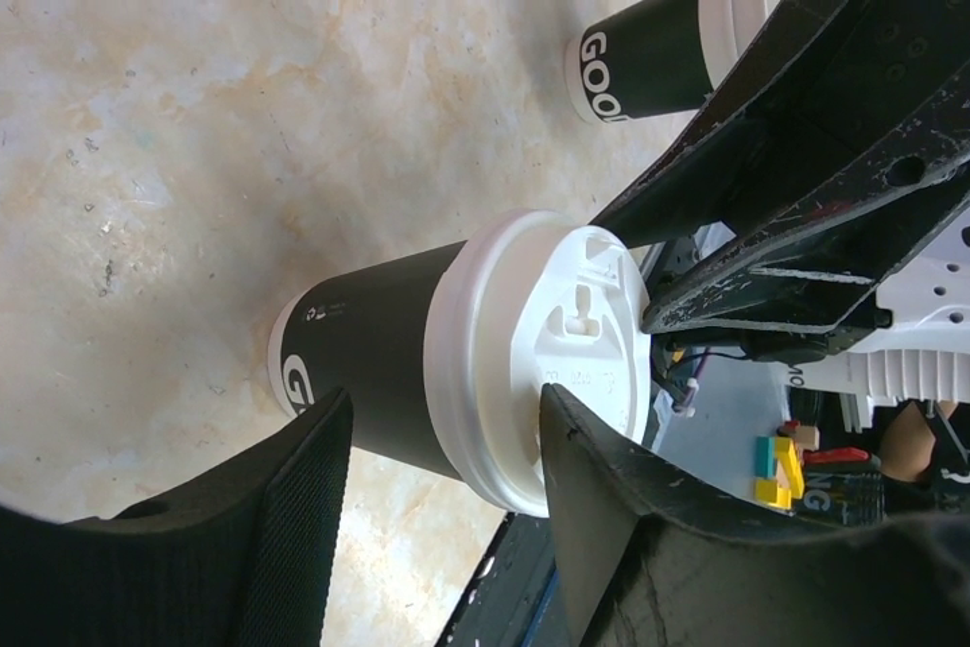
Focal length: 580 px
Distance from the claw tips to the white lid at (x=540, y=299) is estimated at 3.5 centimeters.
The left/right displacement of the cup at (x=441, y=330) relative to the tool tip is 0.1 centimeters to the left.
